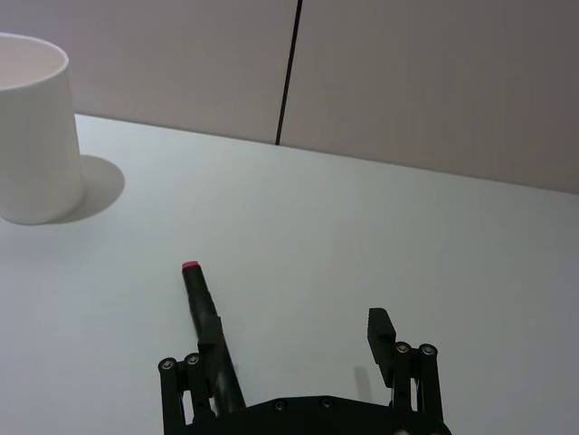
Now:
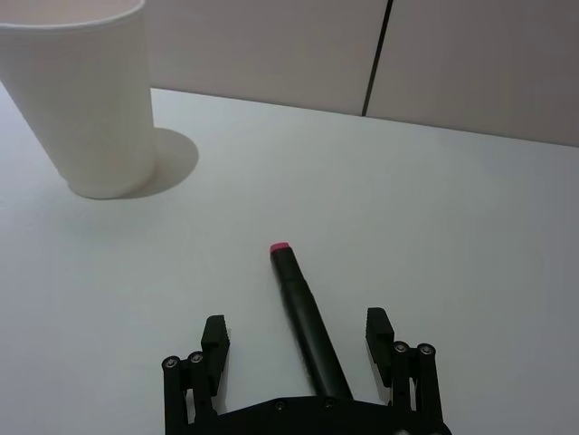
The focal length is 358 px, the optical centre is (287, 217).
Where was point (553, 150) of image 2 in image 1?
[423, 174]
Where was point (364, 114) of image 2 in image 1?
[277, 143]
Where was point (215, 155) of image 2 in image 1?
[140, 181]
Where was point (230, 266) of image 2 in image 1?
[153, 281]
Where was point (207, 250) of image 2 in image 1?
[132, 268]
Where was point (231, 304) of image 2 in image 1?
[153, 312]
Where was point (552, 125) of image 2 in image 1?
[424, 153]
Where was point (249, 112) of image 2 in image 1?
[172, 140]
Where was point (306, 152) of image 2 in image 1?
[222, 178]
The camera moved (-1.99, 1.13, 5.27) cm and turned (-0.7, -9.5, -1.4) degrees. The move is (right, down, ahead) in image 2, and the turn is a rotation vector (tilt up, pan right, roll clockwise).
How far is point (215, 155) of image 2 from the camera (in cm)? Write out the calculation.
Match in image 1: (140, 181)
Lens distortion: small
Without the rotation = (140, 181) rotated by (0.7, 9.5, 1.4) degrees = (206, 176)
Parallax in y = 176 − 155 = 21 px
Pixels from centre = 176 − 217 = -41 px
Depth = (focal length × move down − pixels from centre × move ahead) ÷ parallax = (358 × 1.13 − (-41) × 5.27) ÷ 21 = (404.54 − (-216.07)) ÷ 21 = 620.61 ÷ 21 = 29.6 cm
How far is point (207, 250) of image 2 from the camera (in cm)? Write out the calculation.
Match in image 1: (132, 268)
Lens distortion: small
Without the rotation = (132, 268) rotated by (0.7, 9.5, 1.4) degrees = (197, 258)
Parallax in x = 197 − 207 = -10 px
Pixels from centre = 197 − 287 = -90 px
Depth = (focal length × move right − pixels from centre × move ahead) ÷ parallax = (358 × (-1.99) − (-90) × 5.27) ÷ (-10) = (-712.42 − (-474.3)) ÷ (-10) = -238.12 ÷ (-10) = 23.8 cm
